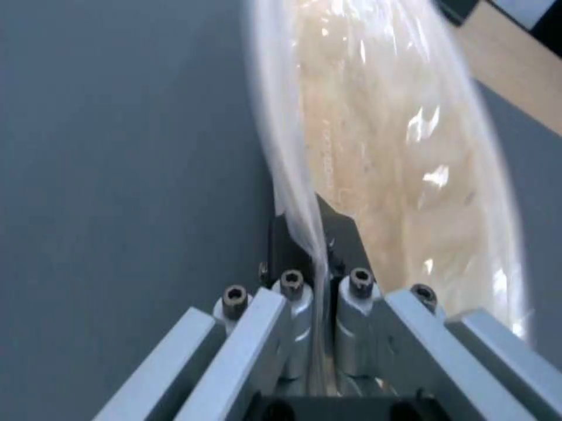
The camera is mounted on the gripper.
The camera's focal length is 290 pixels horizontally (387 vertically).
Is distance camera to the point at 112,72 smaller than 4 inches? No.
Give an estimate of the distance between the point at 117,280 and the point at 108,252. Straight line: 0.5 inches.
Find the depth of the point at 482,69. Close to 14.9 inches.
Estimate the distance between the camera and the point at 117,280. 5.2 inches.
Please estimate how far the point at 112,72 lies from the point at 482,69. Looks like 17.0 inches.
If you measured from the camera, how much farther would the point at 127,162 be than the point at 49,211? About 0.9 inches further away.
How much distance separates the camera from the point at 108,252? Approximately 5.4 inches.
